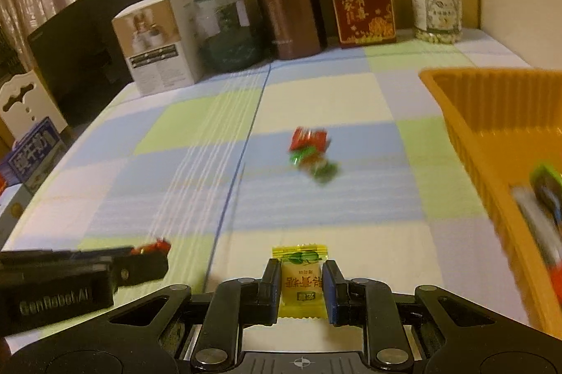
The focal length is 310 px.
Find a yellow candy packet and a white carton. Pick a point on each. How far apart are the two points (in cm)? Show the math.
Yellow candy packet: at (303, 299), depth ~ 12.8 cm
White carton: at (156, 33), depth ~ 45.8 cm
Offset across the image ~ 42.2 cm
Depth offset = 45.8 - 12.8 = 33.0 cm
Total distance = sqrt(offset across the image**2 + depth offset**2) = sqrt(42.2**2 + 33.0**2) = 53.6 cm
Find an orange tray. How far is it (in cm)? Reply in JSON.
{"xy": [509, 121], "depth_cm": 27.1}
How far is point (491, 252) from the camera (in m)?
0.189
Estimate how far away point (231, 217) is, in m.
0.269
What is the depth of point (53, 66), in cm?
67.1
